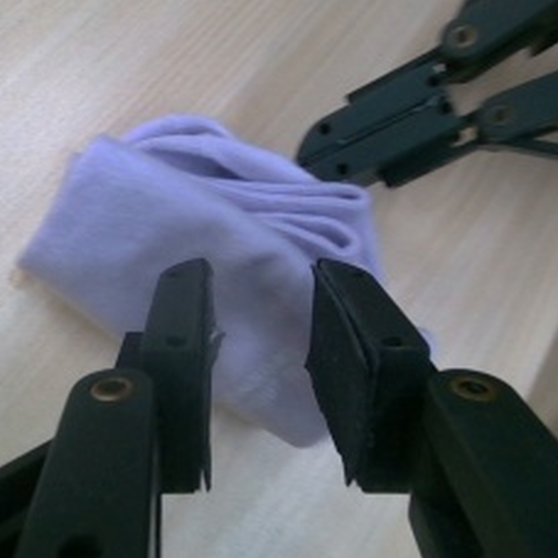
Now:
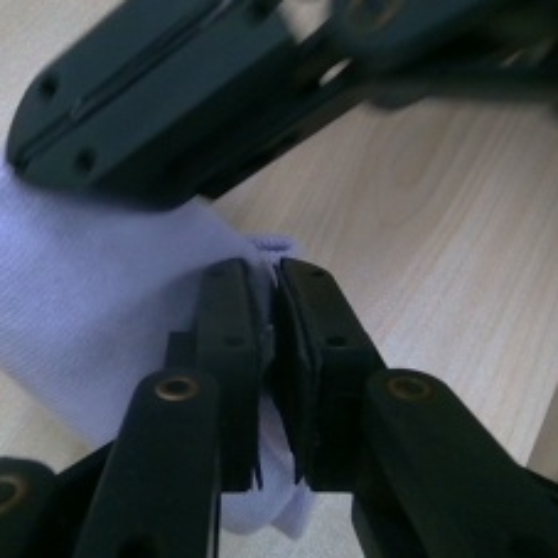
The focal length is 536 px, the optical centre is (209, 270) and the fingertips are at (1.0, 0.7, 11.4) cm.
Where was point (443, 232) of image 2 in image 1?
[466, 218]
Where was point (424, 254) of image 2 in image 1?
[449, 235]
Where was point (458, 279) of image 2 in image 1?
[474, 259]
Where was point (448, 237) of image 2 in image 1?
[470, 222]
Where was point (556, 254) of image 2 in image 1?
[553, 248]
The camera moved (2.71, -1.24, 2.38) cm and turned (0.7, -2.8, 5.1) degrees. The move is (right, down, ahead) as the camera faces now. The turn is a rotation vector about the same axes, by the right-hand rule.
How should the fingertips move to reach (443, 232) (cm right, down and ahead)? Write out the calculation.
Match in image 1: (466, 218)
Lens distortion: small
Corrected for the turn = (466, 218) rotated by (-0.7, 2.8, -5.1) degrees = (493, 199)
Shift in x = 493 − 443 = 50 px
Pixels from centre = 493 − 209 = 284 px
Depth = (focal length × move right − pixels from centre × move ahead) / shift = (536 × 2.71 − 284 × 2.38) / 50 = (1452.56 − 675.92) / 50 = 776.64 / 50 = 15.5 cm
Right of the camera = (x − centre x) × depth / focal length = (443 − 209) × 15.5 / 536 = 6.8 cm
Down from the camera = (y − centre y) × depth / focal length = (232 − 270) × 15.5 / 536 = -1.1 cm
Offset = (right, down, depth) − fingertips = (6.8, -1.1, 15.5) − (1.0, 0.7, 11.4) = (5.8, -1.8, 4.1) cm
Between the fingers? no
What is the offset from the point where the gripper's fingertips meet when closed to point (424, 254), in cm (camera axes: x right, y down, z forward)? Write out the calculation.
Match in image 1: (449, 235)
Lens distortion: small
Corrected for the turn = (449, 235) rotated by (-0.7, 2.8, -5.1) degrees = (477, 218)
Shift in x = 477 − 424 = 53 px
Pixels from centre = 477 − 209 = 268 px
Depth = (focal length × move right − pixels from centre × move ahead) / shift = (536 × 2.71 − 268 × 2.38) / 53 = (1452.56 − 637.84) / 53 = 814.72 / 53 = 15.4 cm
Right of the camera = (x − centre x) × depth / focal length = (424 − 209) × 15.4 / 536 = 6.2 cm
Down from the camera = (y − centre y) × depth / focal length = (254 − 270) × 15.4 / 536 = -0.5 cm
Offset = (right, down, depth) − fingertips = (6.2, -0.5, 15.4) − (1.0, 0.7, 11.4) = (5.2, -1.2, 4.0) cm
Between the fingers? no
